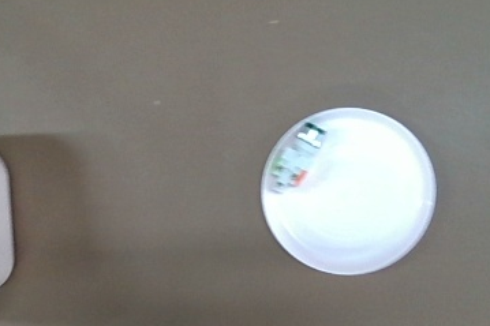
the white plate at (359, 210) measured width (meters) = 0.187
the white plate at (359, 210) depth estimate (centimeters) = 59.3
